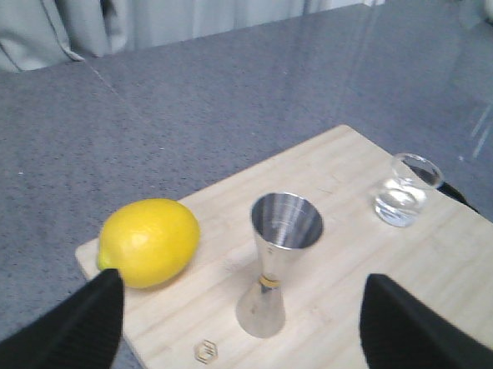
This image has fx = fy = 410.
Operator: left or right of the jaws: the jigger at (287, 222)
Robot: right
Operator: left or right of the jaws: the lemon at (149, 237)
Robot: left
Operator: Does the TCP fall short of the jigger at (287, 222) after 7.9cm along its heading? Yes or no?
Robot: Yes
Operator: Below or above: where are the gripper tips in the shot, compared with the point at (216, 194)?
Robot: Below
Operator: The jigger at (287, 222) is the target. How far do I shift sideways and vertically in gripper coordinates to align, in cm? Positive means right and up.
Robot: [3.0, -4.9]
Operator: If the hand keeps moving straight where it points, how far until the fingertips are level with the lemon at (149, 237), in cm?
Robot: 17.4
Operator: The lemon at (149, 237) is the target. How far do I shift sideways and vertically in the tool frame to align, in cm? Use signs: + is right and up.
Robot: [-6.8, -7.2]
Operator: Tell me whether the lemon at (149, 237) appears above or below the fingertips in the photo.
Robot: Above
